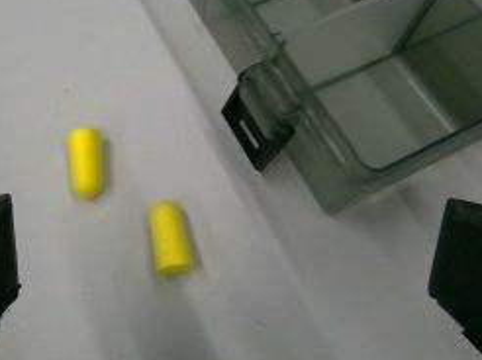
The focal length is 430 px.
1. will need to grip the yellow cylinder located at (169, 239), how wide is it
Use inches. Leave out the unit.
0.4
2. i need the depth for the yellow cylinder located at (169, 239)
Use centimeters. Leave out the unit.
13.8
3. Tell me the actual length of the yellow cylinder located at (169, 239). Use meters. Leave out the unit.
0.025
